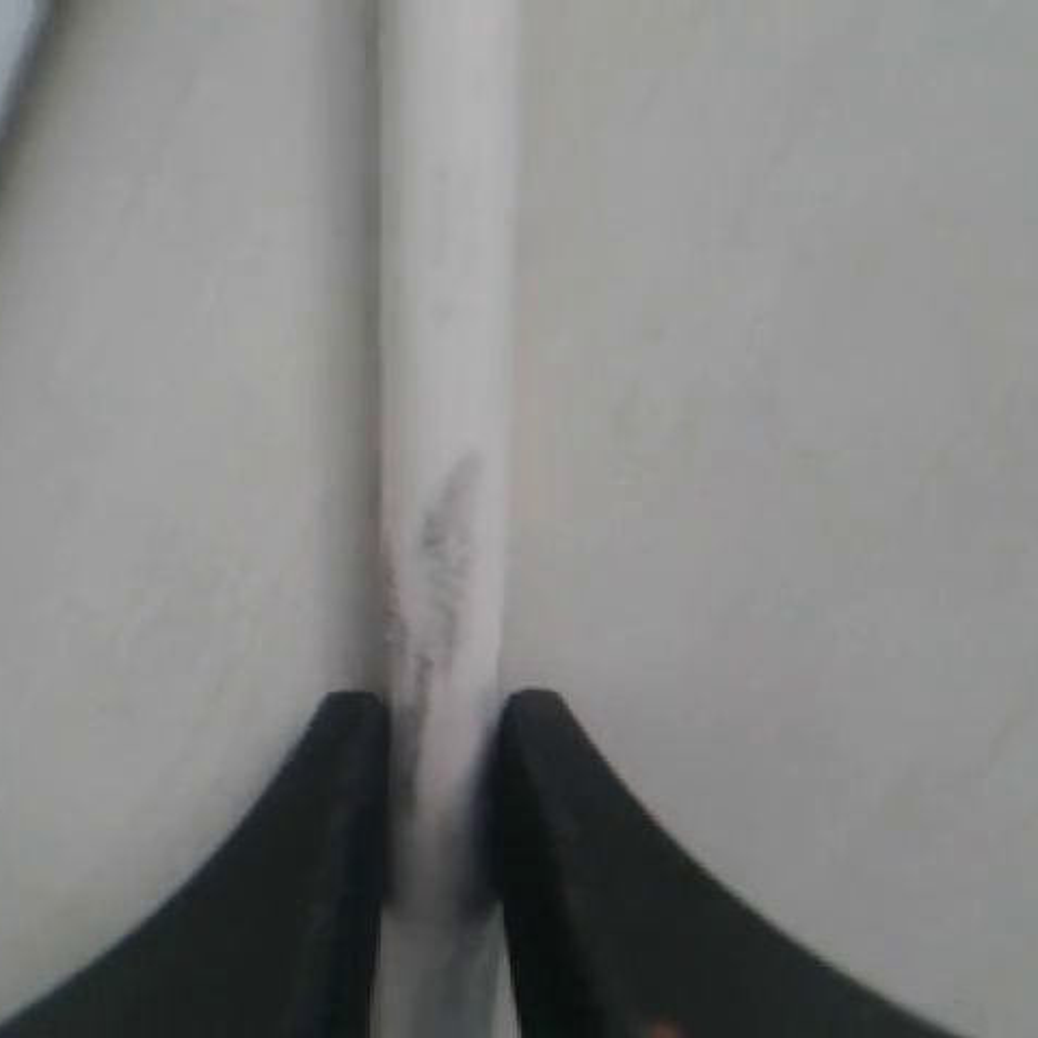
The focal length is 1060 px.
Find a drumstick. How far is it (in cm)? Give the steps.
Location: (442, 325)
Endpoints: (382, 518), (508, 519)
Apparent size = sqrt((508 - 382)**2 + (519 - 518)**2) = 126 px
Physical size ~ 1.4 cm
Distance from the camera = focal length * physical size / apparent size = 1060 * 1.4 / 126 = 11.8 cm
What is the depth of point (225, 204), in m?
0.122
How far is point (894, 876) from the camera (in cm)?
12.7
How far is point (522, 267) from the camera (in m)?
0.118
